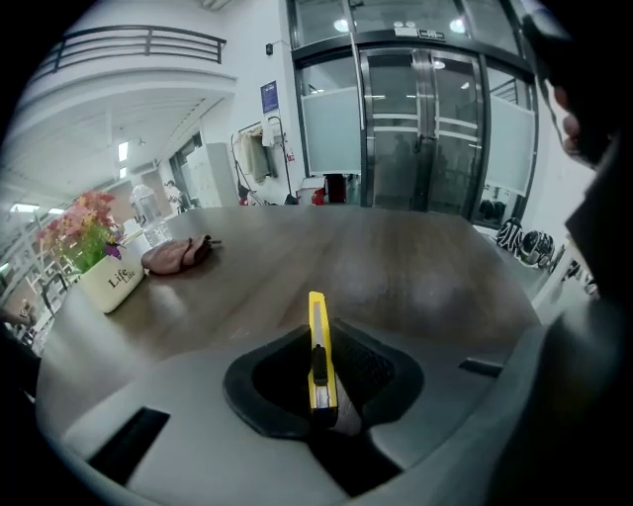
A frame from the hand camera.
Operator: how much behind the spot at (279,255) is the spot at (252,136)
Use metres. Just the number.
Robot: 1.34
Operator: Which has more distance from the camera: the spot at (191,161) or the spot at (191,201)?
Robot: spot at (191,201)
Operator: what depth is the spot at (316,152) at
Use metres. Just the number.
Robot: 2.03
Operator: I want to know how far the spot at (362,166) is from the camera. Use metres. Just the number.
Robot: 1.82
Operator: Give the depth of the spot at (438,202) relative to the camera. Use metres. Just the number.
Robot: 1.67
